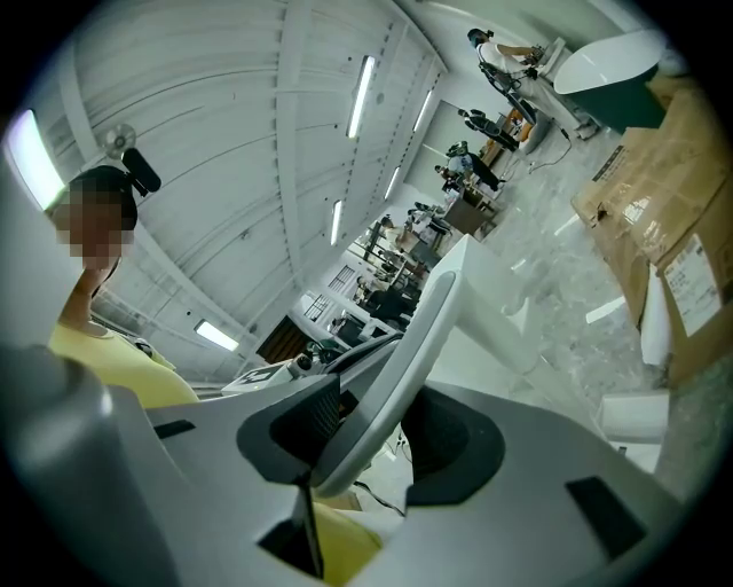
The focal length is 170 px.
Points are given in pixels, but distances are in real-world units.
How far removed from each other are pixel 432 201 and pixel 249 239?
4586 millimetres

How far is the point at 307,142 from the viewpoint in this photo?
1857 mm

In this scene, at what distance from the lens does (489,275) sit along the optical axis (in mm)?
1277

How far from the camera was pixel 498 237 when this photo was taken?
77.90 inches

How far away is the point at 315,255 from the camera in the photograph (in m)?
4.193

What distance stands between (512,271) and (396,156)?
173.21 inches

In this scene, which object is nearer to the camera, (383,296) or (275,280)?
(383,296)

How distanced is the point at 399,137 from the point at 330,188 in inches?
99.07

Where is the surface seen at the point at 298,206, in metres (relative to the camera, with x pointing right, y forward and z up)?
(-1.160, 2.617, 1.428)

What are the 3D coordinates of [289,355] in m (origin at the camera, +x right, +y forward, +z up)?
(-2.003, 4.056, -1.634)

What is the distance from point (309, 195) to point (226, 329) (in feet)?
9.009

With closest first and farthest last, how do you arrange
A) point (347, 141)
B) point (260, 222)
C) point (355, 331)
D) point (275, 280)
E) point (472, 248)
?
point (472, 248)
point (260, 222)
point (347, 141)
point (275, 280)
point (355, 331)

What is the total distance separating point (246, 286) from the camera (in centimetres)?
255.1

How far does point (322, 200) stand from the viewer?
309.9cm

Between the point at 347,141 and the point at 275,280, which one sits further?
the point at 275,280

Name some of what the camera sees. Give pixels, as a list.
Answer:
- handle [418,322]

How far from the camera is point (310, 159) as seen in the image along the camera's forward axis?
2.143m

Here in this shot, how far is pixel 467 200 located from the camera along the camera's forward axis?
2377 mm
